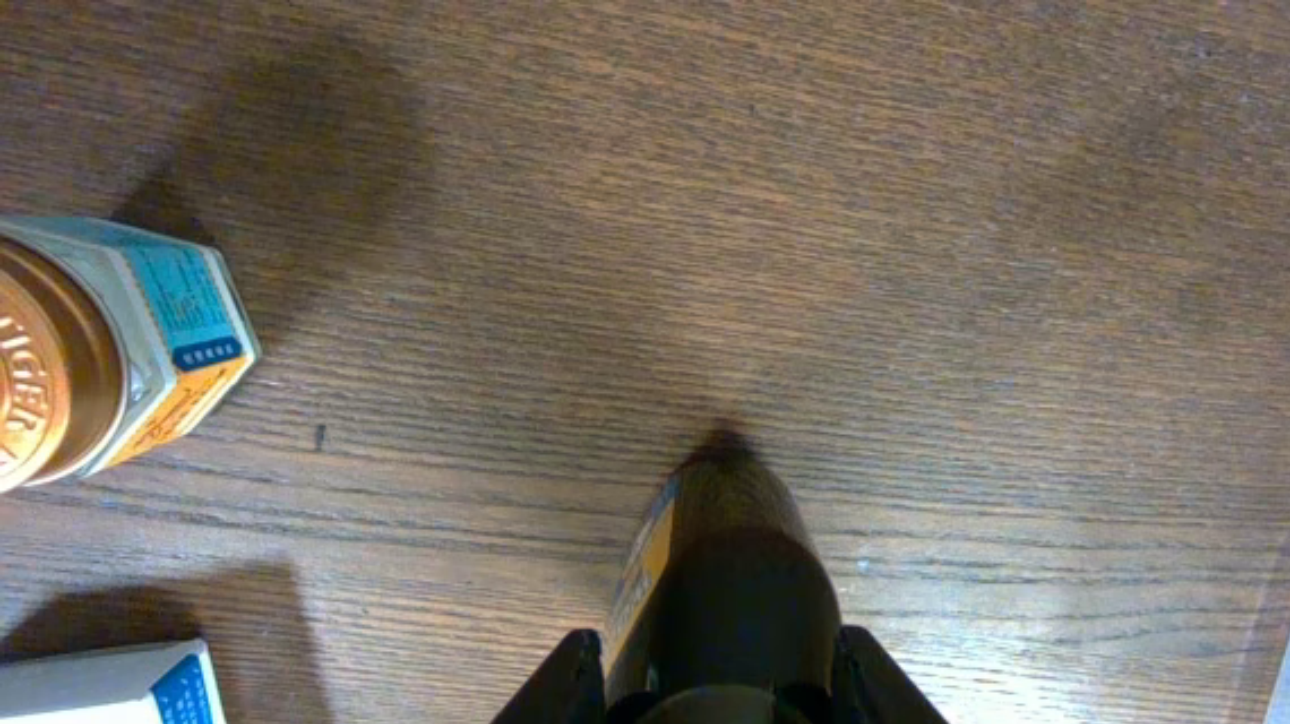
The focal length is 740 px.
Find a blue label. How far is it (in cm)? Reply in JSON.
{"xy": [184, 704], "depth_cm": 15.4}
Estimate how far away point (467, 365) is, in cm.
15.9
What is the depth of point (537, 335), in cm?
15.9
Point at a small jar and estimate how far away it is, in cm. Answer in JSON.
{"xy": [127, 338], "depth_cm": 11.4}
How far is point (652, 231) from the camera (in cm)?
15.7
